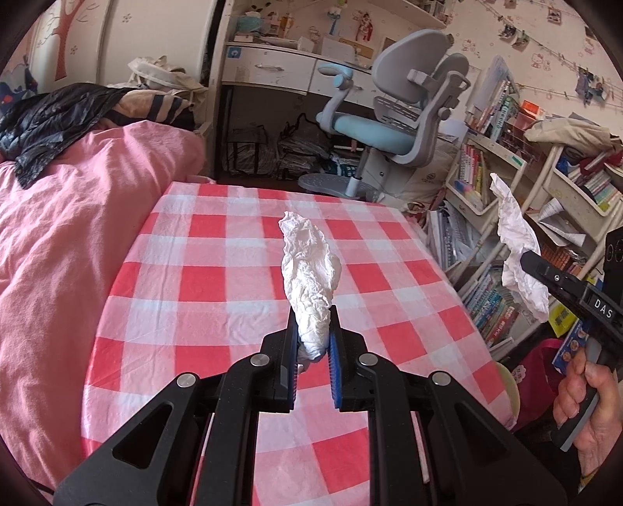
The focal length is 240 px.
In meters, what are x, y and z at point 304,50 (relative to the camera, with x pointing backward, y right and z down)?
(-0.824, -0.026, -0.945)

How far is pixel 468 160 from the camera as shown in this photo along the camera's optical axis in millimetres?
755

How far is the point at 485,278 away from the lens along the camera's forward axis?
71.9 centimetres

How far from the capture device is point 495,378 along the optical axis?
231 millimetres

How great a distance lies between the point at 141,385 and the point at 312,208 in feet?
1.253

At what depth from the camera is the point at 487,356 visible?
25.7cm

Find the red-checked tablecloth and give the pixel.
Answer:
(203, 272)

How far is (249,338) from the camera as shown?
0.226 m

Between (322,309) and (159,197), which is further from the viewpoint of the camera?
(159,197)

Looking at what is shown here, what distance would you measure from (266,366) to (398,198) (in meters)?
1.060

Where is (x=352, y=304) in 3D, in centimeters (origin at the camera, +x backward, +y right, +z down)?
(-29.2, 5.3, 6.4)

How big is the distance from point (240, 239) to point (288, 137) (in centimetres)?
129.2

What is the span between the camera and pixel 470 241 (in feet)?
3.005

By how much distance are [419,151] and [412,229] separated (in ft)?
1.160

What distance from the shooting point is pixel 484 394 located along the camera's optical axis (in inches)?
8.27

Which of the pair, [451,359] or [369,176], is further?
[369,176]

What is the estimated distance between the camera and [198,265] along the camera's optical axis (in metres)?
0.276
